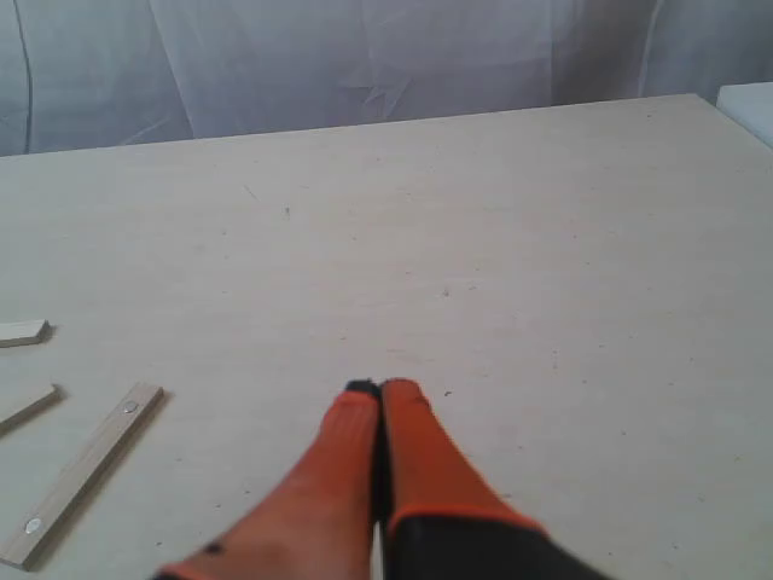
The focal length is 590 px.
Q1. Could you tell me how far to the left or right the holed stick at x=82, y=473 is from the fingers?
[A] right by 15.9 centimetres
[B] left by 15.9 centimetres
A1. B

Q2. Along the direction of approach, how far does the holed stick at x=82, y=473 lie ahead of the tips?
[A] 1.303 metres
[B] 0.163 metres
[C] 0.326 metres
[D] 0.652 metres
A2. B

